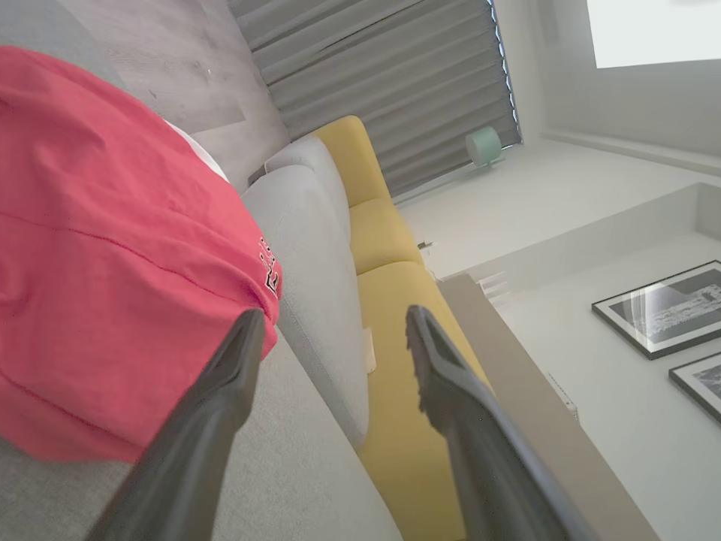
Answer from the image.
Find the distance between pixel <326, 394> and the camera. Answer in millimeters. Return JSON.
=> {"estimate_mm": 766}
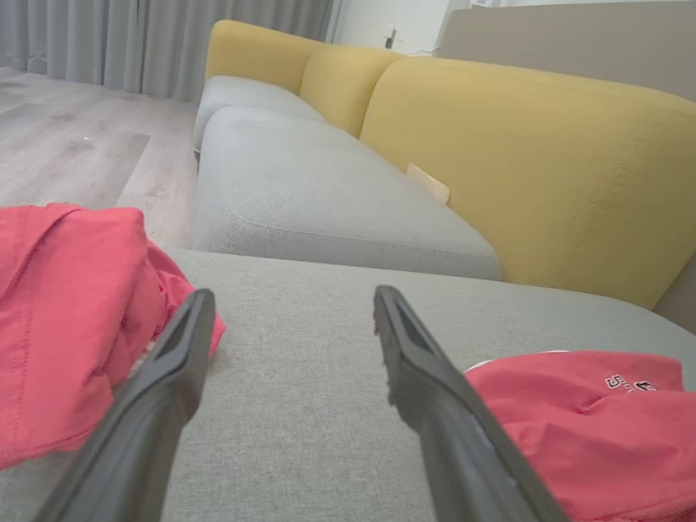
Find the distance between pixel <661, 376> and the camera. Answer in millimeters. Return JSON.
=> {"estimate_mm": 376}
